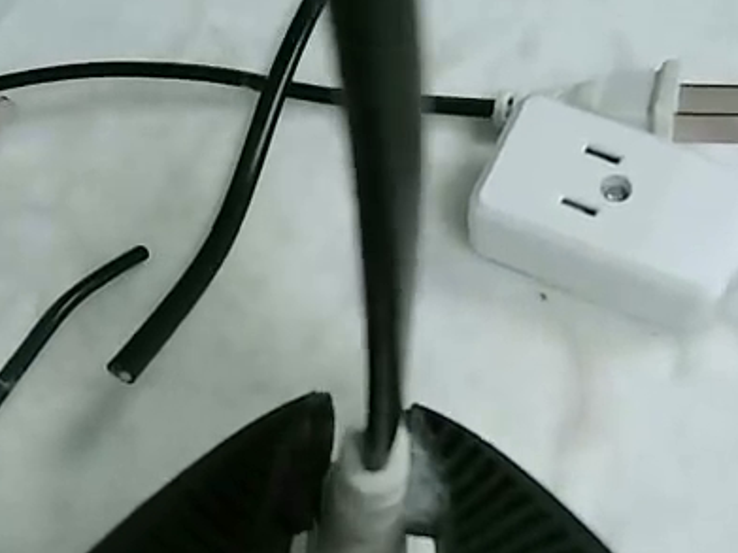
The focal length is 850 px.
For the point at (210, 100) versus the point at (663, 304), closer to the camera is the point at (663, 304).
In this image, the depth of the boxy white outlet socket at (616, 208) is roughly six inches.
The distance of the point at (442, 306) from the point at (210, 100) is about three inches.
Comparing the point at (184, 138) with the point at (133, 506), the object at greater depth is the point at (184, 138).
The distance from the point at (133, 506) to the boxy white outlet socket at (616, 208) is four inches.
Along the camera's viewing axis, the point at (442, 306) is seven inches out.
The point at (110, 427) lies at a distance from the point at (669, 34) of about six inches.
